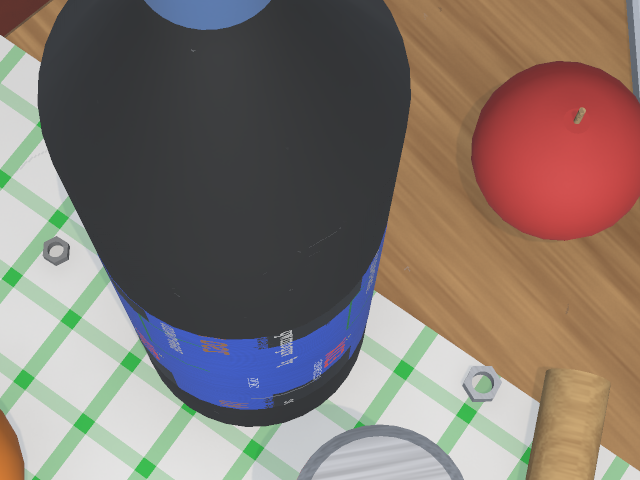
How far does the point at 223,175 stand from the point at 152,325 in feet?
0.40

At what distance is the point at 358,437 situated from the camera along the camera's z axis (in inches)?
15.99

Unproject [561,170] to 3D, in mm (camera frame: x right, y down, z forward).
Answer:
(88, -25, 511)

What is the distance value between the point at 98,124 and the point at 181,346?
127 mm

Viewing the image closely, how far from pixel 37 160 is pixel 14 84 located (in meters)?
0.04

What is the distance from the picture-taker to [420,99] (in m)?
0.58

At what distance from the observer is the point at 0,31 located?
140.0 centimetres

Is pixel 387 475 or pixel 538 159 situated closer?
pixel 387 475

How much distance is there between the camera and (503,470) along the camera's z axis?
53.7 cm

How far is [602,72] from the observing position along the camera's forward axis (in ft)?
1.74

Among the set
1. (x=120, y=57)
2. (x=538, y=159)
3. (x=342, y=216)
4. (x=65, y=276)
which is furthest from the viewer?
(x=65, y=276)

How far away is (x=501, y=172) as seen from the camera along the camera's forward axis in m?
0.52

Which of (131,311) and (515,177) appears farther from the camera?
(515,177)

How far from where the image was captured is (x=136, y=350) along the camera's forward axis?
54.8 cm

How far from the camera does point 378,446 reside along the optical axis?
405mm

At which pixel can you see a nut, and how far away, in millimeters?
(53, 243), 557 millimeters

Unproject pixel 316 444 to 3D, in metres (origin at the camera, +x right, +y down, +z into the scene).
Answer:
(-0.001, 0.079, 0.539)

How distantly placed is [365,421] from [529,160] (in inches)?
4.68
